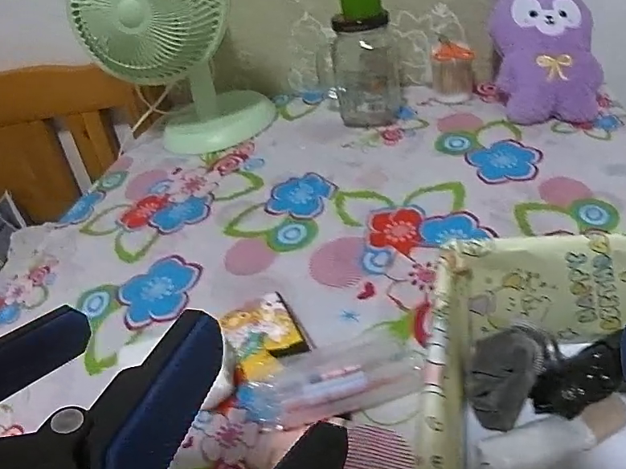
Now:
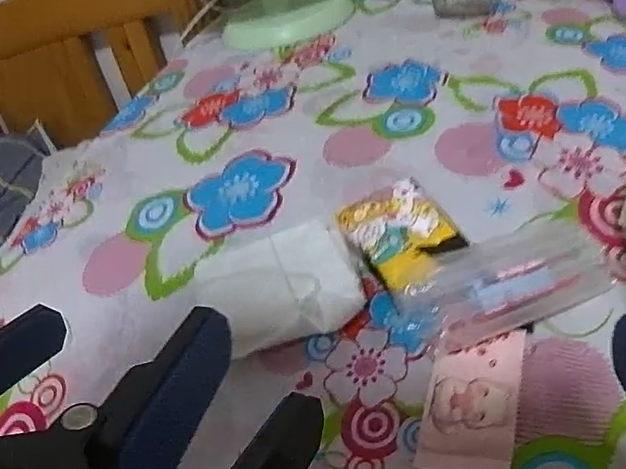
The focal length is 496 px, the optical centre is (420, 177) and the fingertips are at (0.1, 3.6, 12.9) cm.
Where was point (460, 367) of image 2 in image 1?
[287, 441]
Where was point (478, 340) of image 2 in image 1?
[305, 422]
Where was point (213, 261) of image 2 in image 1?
[132, 348]
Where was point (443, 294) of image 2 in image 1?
[280, 388]
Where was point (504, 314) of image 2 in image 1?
[325, 405]
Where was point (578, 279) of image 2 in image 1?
[396, 380]
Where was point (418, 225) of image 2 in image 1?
[274, 332]
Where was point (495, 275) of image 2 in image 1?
[319, 375]
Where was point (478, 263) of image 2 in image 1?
[311, 365]
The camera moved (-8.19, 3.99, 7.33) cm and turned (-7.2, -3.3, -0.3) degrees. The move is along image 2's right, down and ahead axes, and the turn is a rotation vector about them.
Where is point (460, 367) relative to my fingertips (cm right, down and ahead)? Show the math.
In image 1: (287, 441)
Lens distortion: too large to triangulate
Depth by eye ≈ 21.1 cm
Right of the camera ≈ 1.8 cm
Down from the camera ≈ 8.6 cm
Offset = (right, down, depth) - fingertips = (1.8, 8.6, 21.1) - (0.1, 3.6, 12.9) = (1.7, 5.0, 8.2) cm
Between the fingers? no
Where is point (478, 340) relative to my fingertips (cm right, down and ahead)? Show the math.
In image 1: (305, 422)
Lens distortion: too large to triangulate
Depth by eye ≈ 21.5 cm
Right of the camera ≈ 2.6 cm
Down from the camera ≈ 7.4 cm
Offset = (right, down, depth) - fingertips = (2.6, 7.4, 21.5) - (0.1, 3.6, 12.9) = (2.5, 3.8, 8.6) cm
Between the fingers? no
